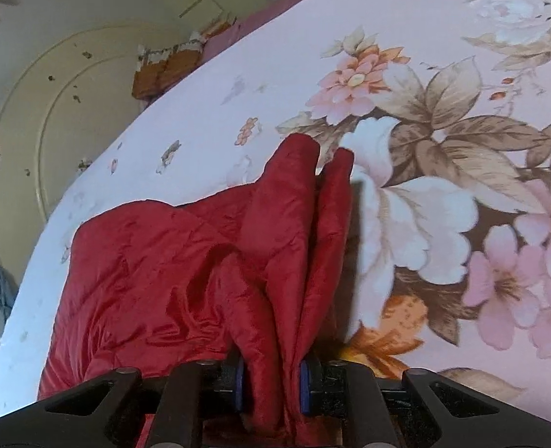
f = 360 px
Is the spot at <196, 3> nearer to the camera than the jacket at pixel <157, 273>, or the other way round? jacket at pixel <157, 273>
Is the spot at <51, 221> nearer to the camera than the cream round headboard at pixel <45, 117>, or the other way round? spot at <51, 221>
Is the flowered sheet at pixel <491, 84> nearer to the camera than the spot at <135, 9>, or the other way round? flowered sheet at pixel <491, 84>
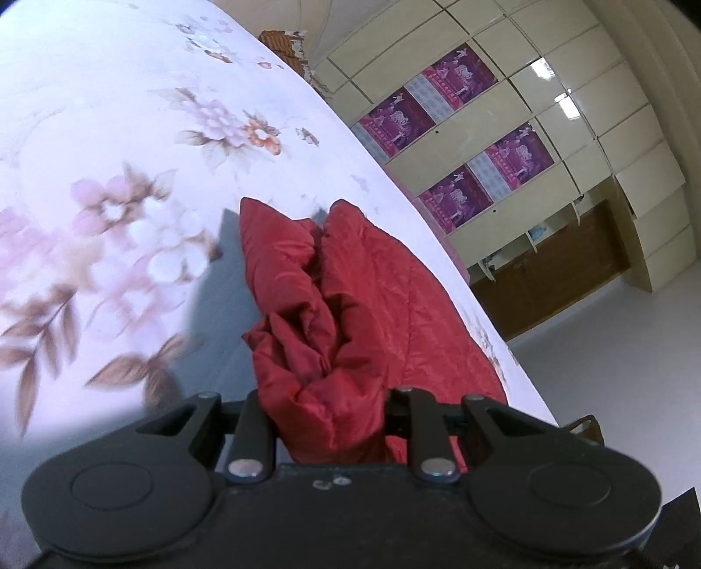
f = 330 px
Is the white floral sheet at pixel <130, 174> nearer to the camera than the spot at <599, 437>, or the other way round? white floral sheet at pixel <130, 174>
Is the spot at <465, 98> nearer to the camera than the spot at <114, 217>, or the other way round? spot at <114, 217>
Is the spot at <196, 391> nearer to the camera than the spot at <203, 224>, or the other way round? spot at <196, 391>
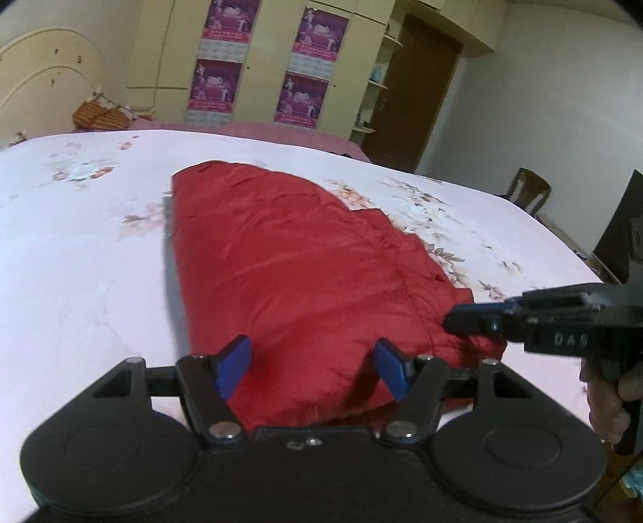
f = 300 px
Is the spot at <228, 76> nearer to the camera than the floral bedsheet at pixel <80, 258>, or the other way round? floral bedsheet at pixel <80, 258>
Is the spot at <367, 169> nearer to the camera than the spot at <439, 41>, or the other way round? spot at <367, 169>
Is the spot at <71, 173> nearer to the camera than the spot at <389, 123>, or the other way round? spot at <71, 173>
